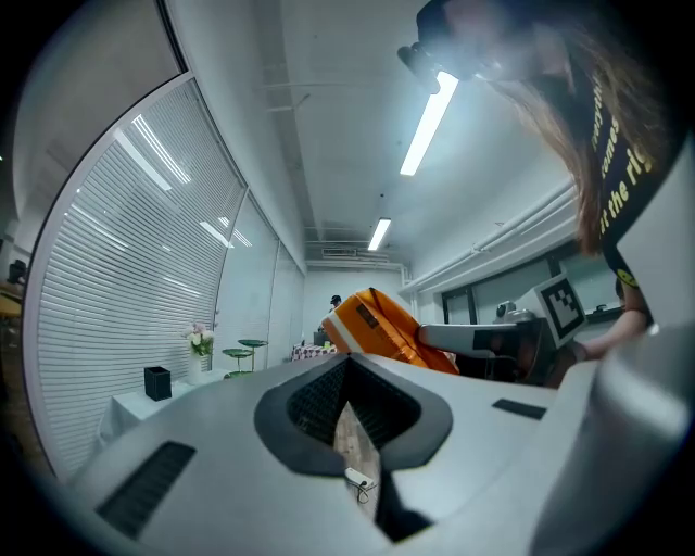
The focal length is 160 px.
The point at (383, 168) lies at roughly 7.3 feet from the camera.
The point at (358, 204) appears at a camera distance of 10.0 feet.
The distance between the camera and the point at (406, 298) comes out to 15.0 feet.
The estimated depth of the point at (263, 200) from the camera is 5.5 feet.
